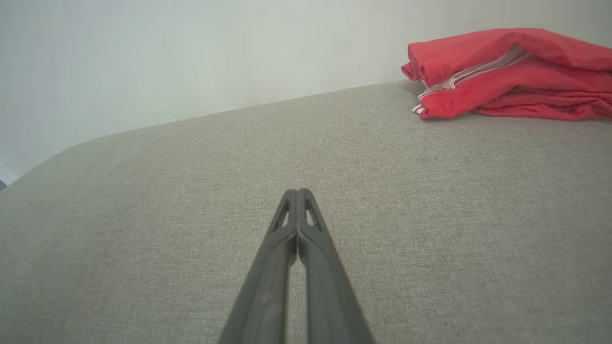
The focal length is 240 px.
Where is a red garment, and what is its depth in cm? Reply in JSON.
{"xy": [553, 86], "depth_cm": 22.3}
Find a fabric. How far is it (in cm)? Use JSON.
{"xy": [464, 202], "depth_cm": 17.5}
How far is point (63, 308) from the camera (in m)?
0.174
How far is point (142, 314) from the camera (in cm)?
16.0
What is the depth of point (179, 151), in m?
0.324
